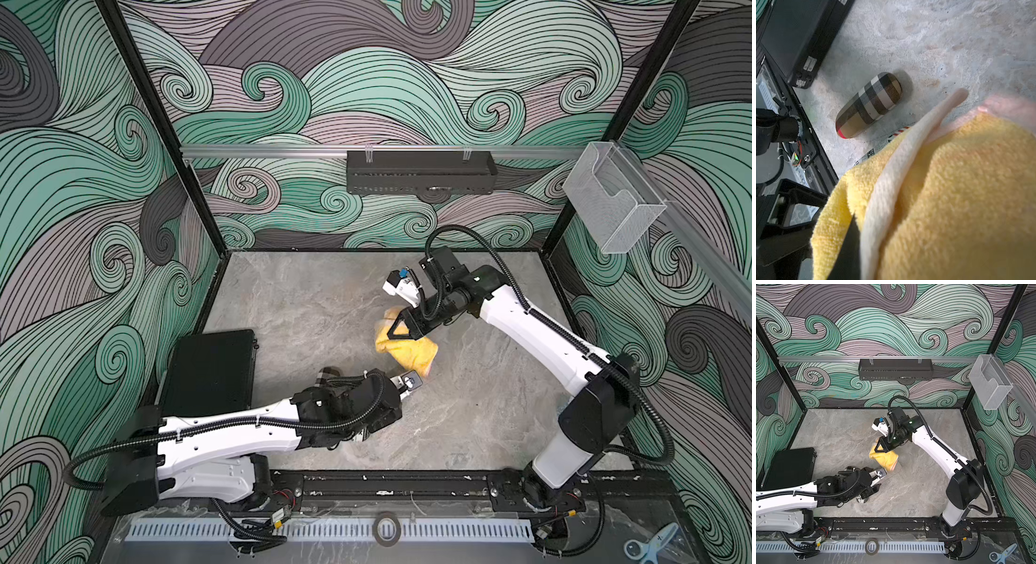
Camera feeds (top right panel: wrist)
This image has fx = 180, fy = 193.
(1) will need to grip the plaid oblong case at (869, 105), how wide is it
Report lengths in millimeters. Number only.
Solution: 62
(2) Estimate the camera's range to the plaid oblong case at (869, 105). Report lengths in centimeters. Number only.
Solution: 33
